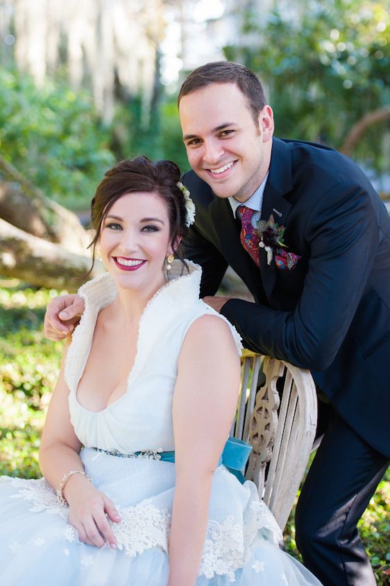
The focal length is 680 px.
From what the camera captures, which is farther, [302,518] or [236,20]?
[236,20]

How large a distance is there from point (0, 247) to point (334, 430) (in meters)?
3.70

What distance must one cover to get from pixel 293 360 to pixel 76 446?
0.72 meters

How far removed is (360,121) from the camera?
33.6 feet

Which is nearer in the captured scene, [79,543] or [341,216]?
[79,543]

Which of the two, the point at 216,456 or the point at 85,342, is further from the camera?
the point at 85,342

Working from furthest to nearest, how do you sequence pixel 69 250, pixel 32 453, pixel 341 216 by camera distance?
1. pixel 69 250
2. pixel 32 453
3. pixel 341 216

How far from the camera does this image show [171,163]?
82.7 inches

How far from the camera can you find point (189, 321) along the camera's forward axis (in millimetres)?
1903

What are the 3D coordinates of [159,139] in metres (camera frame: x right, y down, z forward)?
(-0.96, -4.13, 18.33)

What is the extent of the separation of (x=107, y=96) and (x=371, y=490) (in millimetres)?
14396

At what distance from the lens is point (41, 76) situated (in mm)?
12234

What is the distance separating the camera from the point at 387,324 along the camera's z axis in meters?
2.24

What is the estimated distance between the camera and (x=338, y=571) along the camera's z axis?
221cm

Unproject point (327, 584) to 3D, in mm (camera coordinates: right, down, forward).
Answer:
(435, 962, 2238)

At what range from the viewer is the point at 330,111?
11547mm

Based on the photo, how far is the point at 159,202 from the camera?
2.02m

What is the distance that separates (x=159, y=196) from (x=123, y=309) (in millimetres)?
392

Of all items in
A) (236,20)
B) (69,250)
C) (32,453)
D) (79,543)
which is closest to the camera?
(79,543)

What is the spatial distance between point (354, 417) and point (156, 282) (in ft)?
2.61

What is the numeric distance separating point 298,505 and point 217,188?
3.58 ft

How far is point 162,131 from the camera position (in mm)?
18406

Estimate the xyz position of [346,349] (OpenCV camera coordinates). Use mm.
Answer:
(507, 190, 2273)
